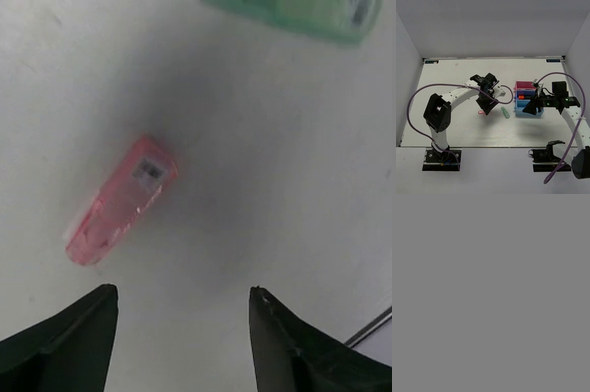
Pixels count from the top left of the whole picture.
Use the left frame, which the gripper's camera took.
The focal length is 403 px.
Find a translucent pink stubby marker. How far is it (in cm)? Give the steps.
Position in the image: (122, 199)
Opposite edges: (100, 188), (136, 219)
Size in the image = √((136 − 100)² + (219 − 188)²) = 48 px
Real size ≈ 2.5 cm
Depth = focal length × real size / size in the image = 403 × 2.5 / 48 = 21.0 cm
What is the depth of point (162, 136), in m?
0.209
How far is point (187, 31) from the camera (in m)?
0.183
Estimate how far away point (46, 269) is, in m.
0.246
